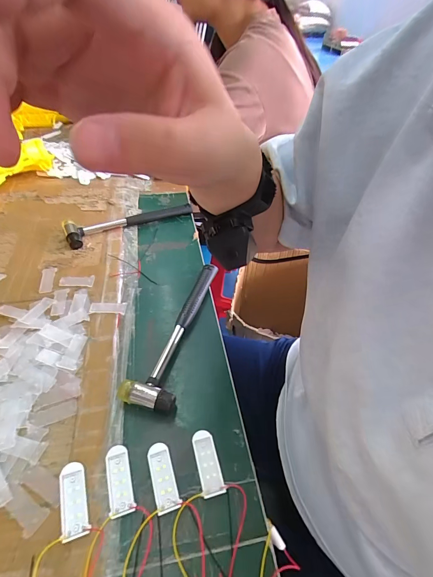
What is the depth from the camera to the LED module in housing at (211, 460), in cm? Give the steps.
Opposite edges: (201, 430), (214, 496)
Actual span parallel to the image plane ≈ 6.6 cm
Apparent span = sqrt((214 - 201)^2 + (496 - 430)^2) = 67 px
Focal length ≈ 300 px
Distance from the camera = focal length * actual span / apparent span = 300 * 6.6 / 67 = 29.6 cm
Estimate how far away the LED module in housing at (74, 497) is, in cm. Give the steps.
Opposite edges: (73, 462), (75, 539)
Actual span parallel to the image plane ≈ 6.8 cm
Apparent span = sqrt((75 - 73)^2 + (539 - 462)^2) = 77 px
Distance from the camera = focal length * actual span / apparent span = 300 * 6.8 / 77 = 26.5 cm
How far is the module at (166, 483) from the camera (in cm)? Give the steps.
Opposite edges: (156, 443), (170, 512)
Actual span parallel to the image plane ≈ 6.6 cm
Apparent span = sqrt((170 - 156)^2 + (512 - 443)^2) = 70 px
Distance from the camera = focal length * actual span / apparent span = 300 * 6.6 / 70 = 28.3 cm
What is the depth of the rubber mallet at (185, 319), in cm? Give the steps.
Opposite edges: (205, 264), (159, 413)
Actual span parallel to the image plane ≈ 20.5 cm
Apparent span = sqrt((205 - 159)^2 + (413 - 264)^2) = 156 px
Distance from the camera = focal length * actual span / apparent span = 300 * 20.5 / 156 = 39.4 cm
